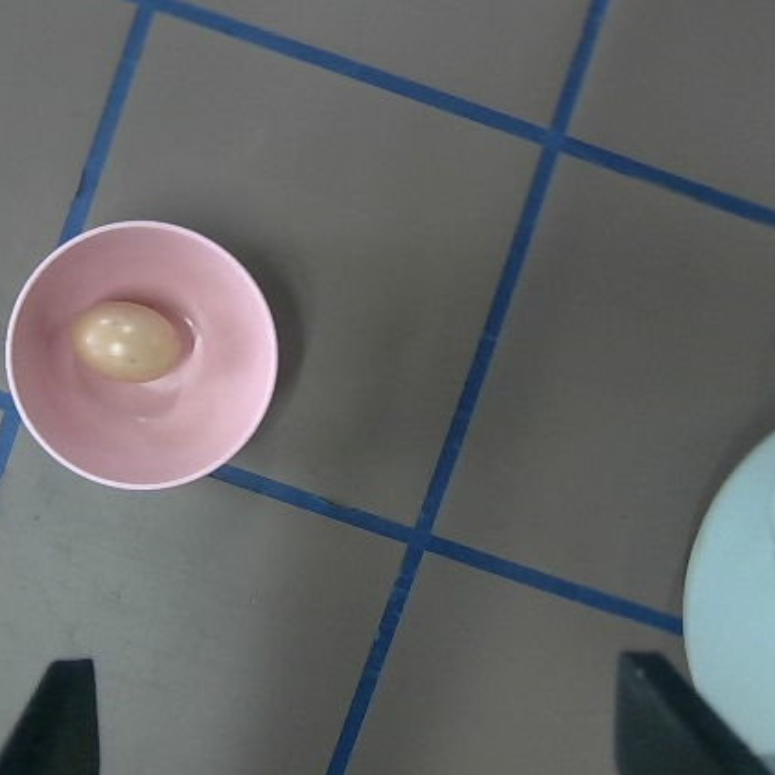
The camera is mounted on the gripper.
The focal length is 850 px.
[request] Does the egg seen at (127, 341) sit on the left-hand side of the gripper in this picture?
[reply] Yes
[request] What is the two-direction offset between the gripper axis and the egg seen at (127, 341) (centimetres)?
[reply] 9.8 centimetres left; 4.1 centimetres up
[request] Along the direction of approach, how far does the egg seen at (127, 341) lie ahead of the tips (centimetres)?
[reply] 31.4 centimetres
